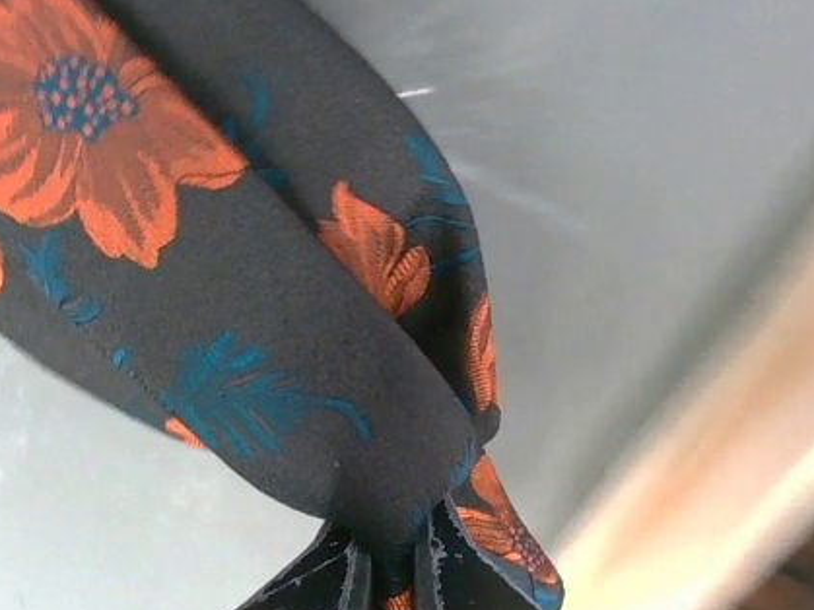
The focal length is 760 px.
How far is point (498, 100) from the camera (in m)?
0.165
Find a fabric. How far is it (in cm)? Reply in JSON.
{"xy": [92, 119], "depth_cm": 13.0}
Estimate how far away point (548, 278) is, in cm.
19.5
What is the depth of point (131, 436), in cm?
19.8
